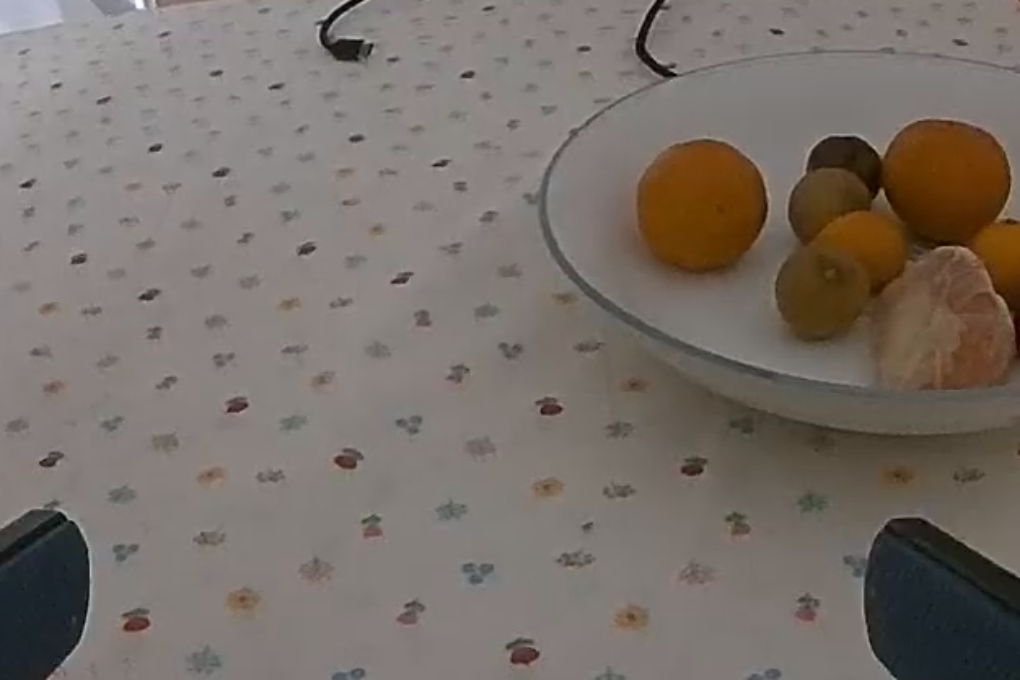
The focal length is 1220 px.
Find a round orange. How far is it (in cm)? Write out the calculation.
Location: (701, 204)
Edge pixels: (703, 141), (703, 273)
Span in the image = 273 - 141 = 132 px
Real span ≈ 4.0 cm
Distance from the camera = focal length * real span / span in the image = 1220 * 4.0 / 132 = 37.0 cm
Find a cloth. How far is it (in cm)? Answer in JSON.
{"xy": [439, 571], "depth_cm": 28.1}
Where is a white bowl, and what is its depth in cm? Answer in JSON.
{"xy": [892, 87], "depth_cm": 41.8}
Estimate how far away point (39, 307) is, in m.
0.409
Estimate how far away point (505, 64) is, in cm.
55.4
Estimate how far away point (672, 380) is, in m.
0.336
